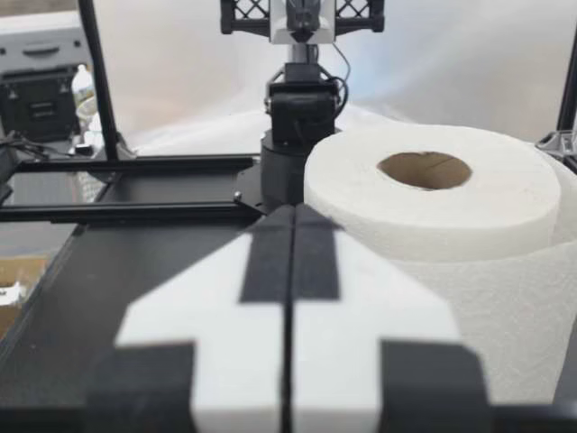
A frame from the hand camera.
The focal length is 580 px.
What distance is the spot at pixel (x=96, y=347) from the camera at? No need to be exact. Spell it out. Fifty-eight centimetres
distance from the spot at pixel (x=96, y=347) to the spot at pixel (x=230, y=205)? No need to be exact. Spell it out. Thirty-one centimetres
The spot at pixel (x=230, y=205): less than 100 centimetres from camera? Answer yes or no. Yes
